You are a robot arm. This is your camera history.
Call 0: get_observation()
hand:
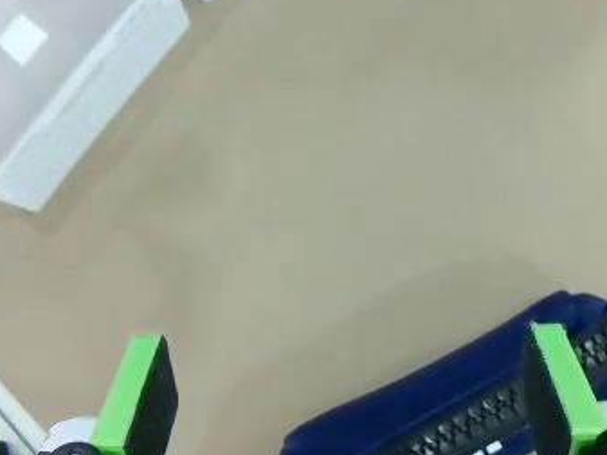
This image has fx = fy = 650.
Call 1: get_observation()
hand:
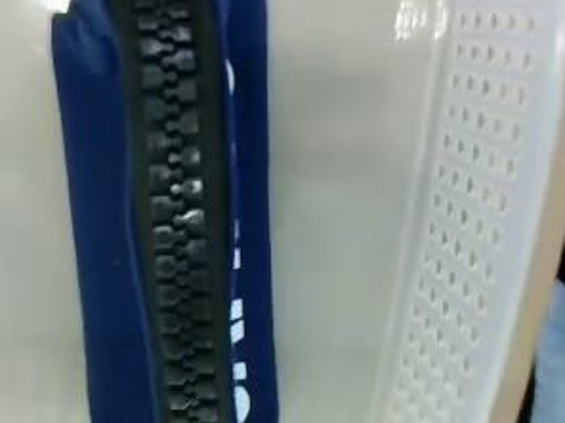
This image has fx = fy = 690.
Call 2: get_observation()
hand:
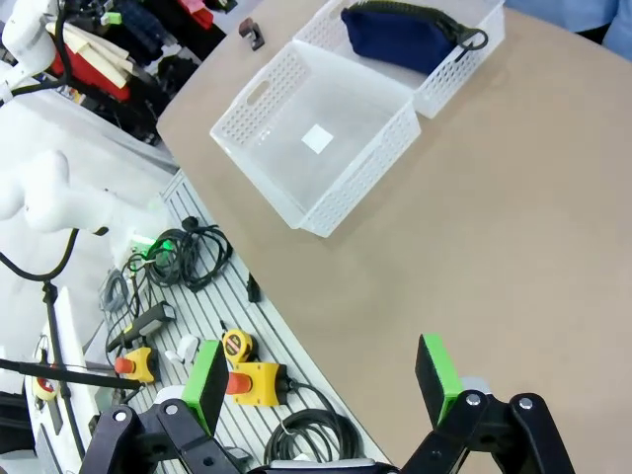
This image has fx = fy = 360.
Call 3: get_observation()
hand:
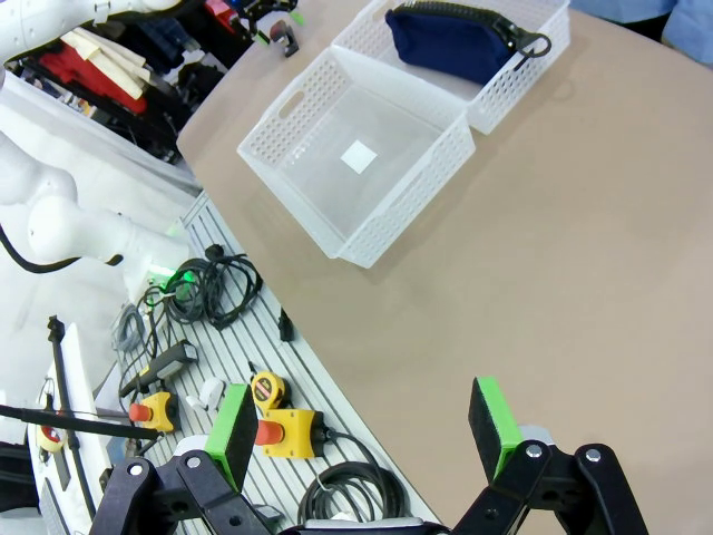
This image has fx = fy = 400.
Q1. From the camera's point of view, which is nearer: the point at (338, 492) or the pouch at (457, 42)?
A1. The pouch at (457, 42)

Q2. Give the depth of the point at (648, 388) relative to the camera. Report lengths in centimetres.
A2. 28.3 cm

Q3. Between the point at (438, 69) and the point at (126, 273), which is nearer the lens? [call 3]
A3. The point at (438, 69)

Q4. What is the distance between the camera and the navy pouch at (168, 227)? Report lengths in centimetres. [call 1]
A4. 17.3 cm

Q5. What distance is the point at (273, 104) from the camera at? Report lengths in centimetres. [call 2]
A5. 59.7 cm

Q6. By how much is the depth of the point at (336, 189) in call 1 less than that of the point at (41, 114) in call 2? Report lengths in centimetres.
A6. 103.1 cm

